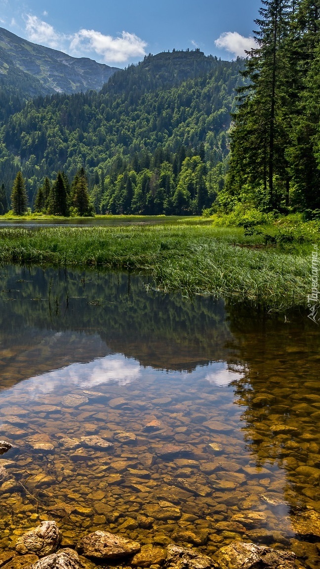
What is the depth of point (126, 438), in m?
5.02
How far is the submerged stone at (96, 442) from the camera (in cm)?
486.7
